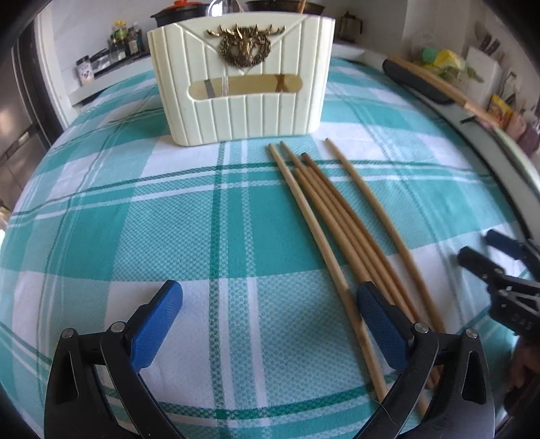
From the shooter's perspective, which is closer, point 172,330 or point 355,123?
point 172,330

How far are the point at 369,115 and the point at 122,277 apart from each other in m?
0.331

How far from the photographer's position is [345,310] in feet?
0.342

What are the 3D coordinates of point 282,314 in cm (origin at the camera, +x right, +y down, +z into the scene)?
(0.7, 4.8, 10.3)

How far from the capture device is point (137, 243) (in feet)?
0.412

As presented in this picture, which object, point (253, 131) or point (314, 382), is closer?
point (314, 382)

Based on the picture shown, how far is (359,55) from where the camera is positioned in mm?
465

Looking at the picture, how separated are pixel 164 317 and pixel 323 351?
82mm

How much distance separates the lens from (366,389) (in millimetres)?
76

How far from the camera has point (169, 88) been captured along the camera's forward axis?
0.435ft

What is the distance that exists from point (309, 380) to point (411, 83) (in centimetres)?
58.7

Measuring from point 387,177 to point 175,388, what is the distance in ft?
0.739

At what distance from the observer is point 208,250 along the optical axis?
124 mm

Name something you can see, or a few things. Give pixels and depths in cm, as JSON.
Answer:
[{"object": "cream ribbed utensil holder", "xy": [241, 81], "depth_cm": 14.2}, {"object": "teal checked tablecloth", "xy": [169, 216], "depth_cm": 14.0}]

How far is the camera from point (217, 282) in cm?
11.3

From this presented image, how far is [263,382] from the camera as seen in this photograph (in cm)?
8.2

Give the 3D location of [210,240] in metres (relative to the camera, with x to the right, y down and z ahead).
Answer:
(-0.037, 0.011, 0.128)

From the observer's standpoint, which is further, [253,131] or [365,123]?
[365,123]
